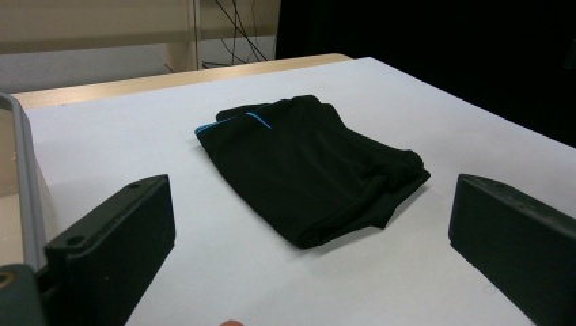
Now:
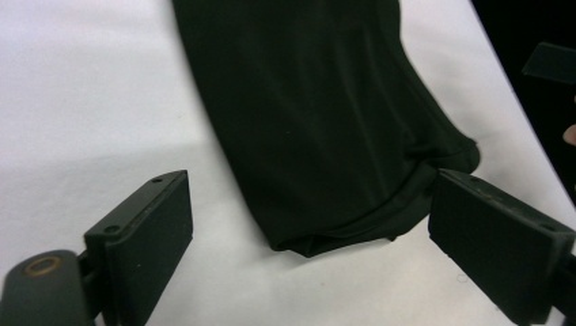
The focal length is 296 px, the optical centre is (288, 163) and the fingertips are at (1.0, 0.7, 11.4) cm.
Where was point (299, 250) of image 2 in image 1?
[315, 243]
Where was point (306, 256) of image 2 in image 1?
[319, 244]
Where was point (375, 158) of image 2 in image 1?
[339, 184]
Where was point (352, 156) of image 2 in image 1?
[323, 188]
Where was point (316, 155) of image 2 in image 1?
[302, 195]
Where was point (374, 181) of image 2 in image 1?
[340, 194]
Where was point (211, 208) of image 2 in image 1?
[258, 239]
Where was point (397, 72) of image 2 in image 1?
[343, 140]
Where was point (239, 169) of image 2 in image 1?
[263, 213]
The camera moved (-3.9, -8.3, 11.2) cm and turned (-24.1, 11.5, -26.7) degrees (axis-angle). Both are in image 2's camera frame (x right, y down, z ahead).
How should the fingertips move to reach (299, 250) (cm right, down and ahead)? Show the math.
Match in image 1: (315, 243)
Lens distortion: small
With the camera's turn undone = (315, 243) rotated by (24.1, -11.5, 26.7) degrees = (247, 110)
Parallax in y = 110 - 250 = -140 px
Pixels from centre = 110 - 163 = -53 px
Depth = (focal length * move down - pixels from centre * move ahead) / parallax = (296 * (-8.3) - (-53) * 11.2) / (-140) = (-2456.8 - (-593.6)) / (-140) = -1863.2 / (-140) = 13.3 cm
Right of the camera = (x - centre x) * depth / focal length = (299 - 288) * 13.3 / 296 = 0.5 cm
Down from the camera = (y - centre y) * depth / focal length = (250 - 163) * 13.3 / 296 = 3.9 cm
Offset = (right, down, depth) - fingertips = (0.5, 3.9, 13.3) - (1.0, 0.7, 11.4) = (-0.5, 3.2, 1.9) cm
Would the fingertips close on that exact spot? no
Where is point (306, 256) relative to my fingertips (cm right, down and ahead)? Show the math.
Match in image 1: (319, 244)
Lens distortion: small
With the camera's turn undone = (319, 244) rotated by (24.1, -11.5, 26.7) degrees = (250, 113)
Parallax in y = 113 - 256 = -143 px
Pixels from centre = 113 - 163 = -50 px
Depth = (focal length * move down - pixels from centre * move ahead) / parallax = (296 * (-8.3) - (-50) * 11.2) / (-143) = (-2456.8 - (-560)) / (-143) = -1896.8 / (-143) = 13.3 cm
Right of the camera = (x - centre x) * depth / focal length = (306 - 288) * 13.3 / 296 = 0.8 cm
Down from the camera = (y - centre y) * depth / focal length = (256 - 163) * 13.3 / 296 = 4.2 cm
Offset = (right, down, depth) - fingertips = (0.8, 4.2, 13.3) - (1.0, 0.7, 11.4) = (-0.2, 3.5, 1.9) cm
Would the fingertips close on that exact spot? no
